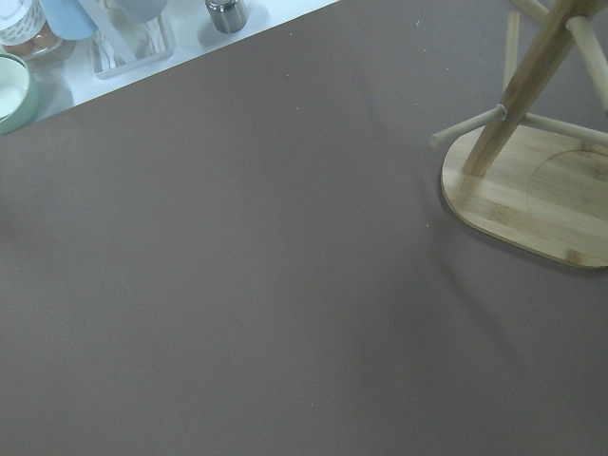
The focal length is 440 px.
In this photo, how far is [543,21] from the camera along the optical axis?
0.277m

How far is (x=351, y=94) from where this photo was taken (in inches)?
21.15

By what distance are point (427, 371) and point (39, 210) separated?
0.488 meters

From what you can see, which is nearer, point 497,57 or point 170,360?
point 170,360

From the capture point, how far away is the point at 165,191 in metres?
0.529

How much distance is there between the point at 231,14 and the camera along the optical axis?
675 millimetres

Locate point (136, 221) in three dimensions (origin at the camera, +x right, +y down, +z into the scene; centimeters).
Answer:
(-19.9, -1.0, 52.2)

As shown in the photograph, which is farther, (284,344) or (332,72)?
(332,72)

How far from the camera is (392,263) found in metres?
0.474

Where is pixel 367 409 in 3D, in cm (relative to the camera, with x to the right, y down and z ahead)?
(6.2, 17.7, 43.6)

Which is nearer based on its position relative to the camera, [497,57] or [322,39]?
[497,57]

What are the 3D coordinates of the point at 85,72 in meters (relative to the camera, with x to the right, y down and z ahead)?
(-0.358, -0.259, 0.723)

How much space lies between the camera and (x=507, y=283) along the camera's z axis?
17.90 inches

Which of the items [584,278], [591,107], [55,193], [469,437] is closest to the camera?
[469,437]

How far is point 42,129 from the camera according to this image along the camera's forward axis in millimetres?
575

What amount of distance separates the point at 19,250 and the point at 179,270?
20.4 centimetres

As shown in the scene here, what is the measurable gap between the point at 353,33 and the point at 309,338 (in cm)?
38.1

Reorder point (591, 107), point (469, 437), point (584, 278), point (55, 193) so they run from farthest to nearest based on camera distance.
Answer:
1. point (55, 193)
2. point (591, 107)
3. point (584, 278)
4. point (469, 437)

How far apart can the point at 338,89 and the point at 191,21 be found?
34.0cm

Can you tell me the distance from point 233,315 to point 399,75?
345mm

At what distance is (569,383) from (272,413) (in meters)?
0.290

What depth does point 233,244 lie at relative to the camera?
500 mm

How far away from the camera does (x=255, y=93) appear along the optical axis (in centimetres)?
55.3
